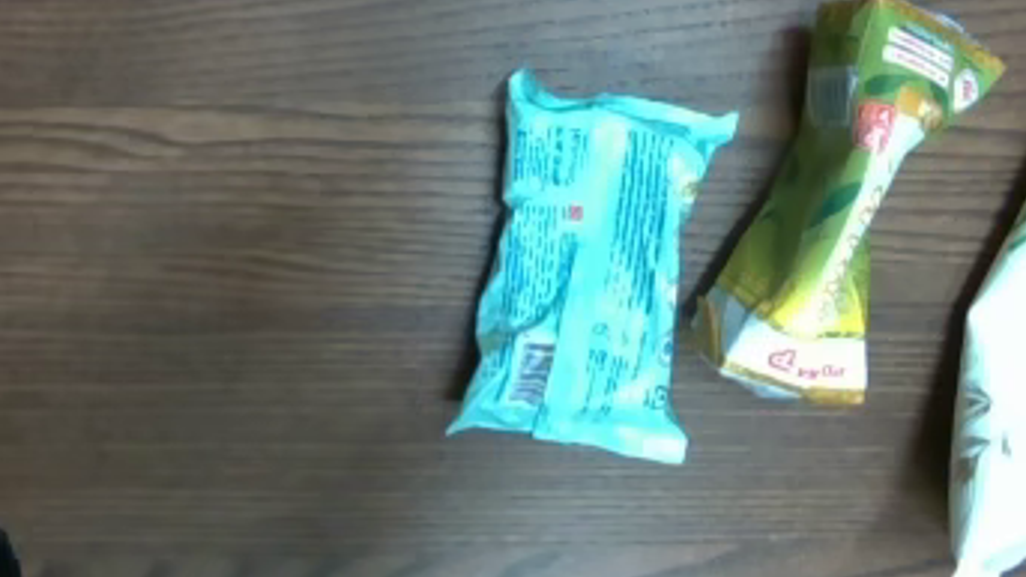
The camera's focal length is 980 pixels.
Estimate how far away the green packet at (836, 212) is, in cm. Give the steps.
Physical span ~ 13.0 cm
Edge pixels: (760, 389), (924, 10)
Span in pixels = sqrt((924 - 760)**2 + (389 - 10)**2) = 413 px
Depth = focal length * physical span / span in pixels = 980 * 13.0 / 413 = 30.8 cm
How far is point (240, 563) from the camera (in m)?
0.353
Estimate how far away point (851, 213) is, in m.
0.296
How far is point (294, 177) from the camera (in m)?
0.347
